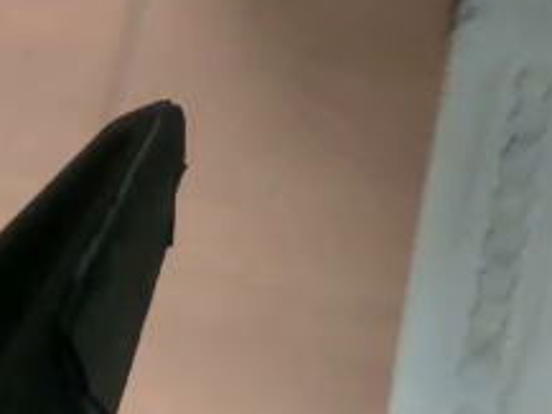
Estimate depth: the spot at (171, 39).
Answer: 21.4 centimeters.
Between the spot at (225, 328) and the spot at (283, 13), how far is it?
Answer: 7.8 centimeters.
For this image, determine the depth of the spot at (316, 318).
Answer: 20.3 centimeters.
